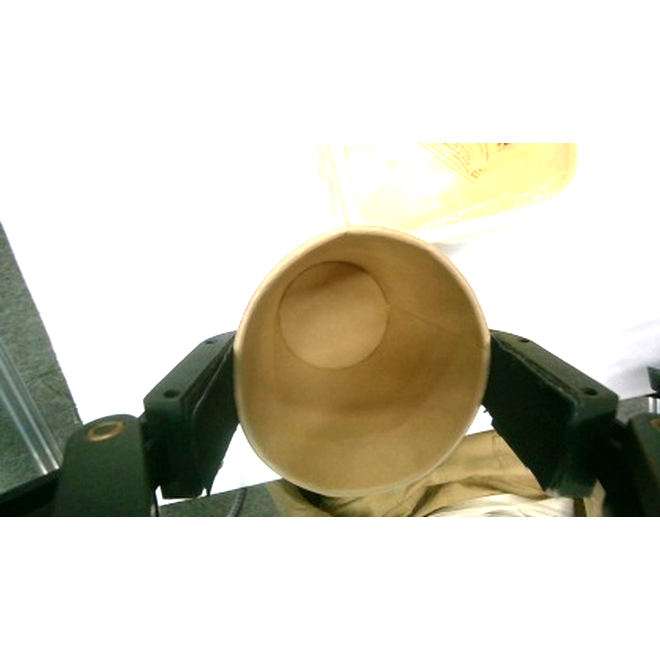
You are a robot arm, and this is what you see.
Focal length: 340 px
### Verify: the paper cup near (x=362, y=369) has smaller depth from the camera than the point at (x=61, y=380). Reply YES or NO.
YES

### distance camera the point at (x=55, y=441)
100.1cm

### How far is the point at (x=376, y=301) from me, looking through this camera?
17.1cm

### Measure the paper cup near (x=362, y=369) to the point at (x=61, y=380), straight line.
111.0cm

